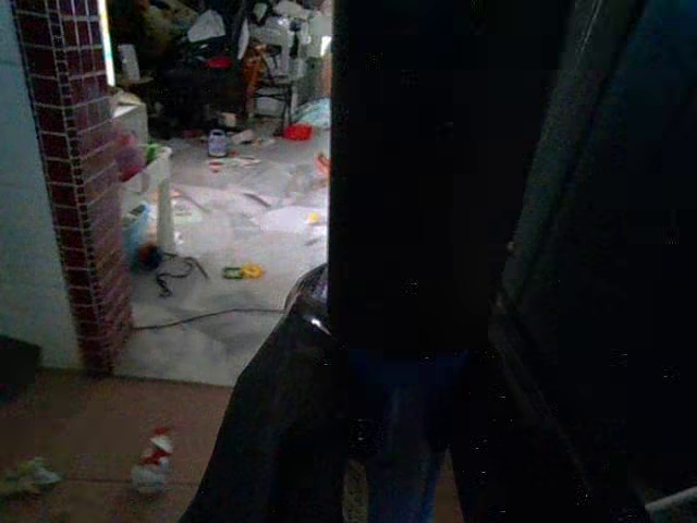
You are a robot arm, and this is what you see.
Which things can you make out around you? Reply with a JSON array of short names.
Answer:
["tiled doorway edge", "pale floor", "brownish floor", "dark cord", "green and yellow item", "red item", "red and white item", "large dark shape"]
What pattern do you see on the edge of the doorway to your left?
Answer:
It has a grid of dark red tiles separated by pale lines.
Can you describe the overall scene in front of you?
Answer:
I'm looking through a doorway into a cluttered room with a pale floor that has many small items scattered over it. The area nearer to me is dim, with a brownish floor, and a large dark shape blocks much of the view on the right.
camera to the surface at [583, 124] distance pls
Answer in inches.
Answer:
Somewhere near 34.4 inches.
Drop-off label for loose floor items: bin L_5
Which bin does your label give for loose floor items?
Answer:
The label gives bin L_5 for loose floor items.
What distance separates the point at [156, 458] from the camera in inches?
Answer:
Its depth is about 37.6 inches.
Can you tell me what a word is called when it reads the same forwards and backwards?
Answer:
A word that reads the same in both directions is called a palindrome.
